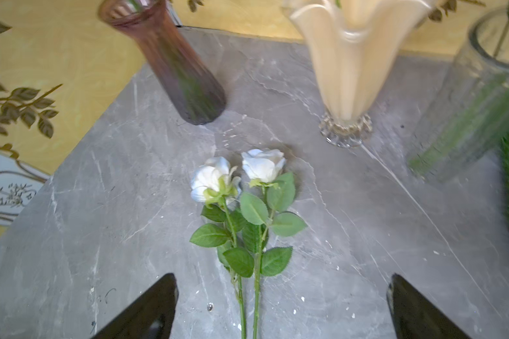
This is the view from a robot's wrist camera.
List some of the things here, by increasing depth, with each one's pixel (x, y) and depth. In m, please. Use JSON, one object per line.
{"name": "white rose", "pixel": [260, 166], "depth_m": 0.325}
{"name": "white rose", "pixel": [212, 181], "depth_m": 0.342}

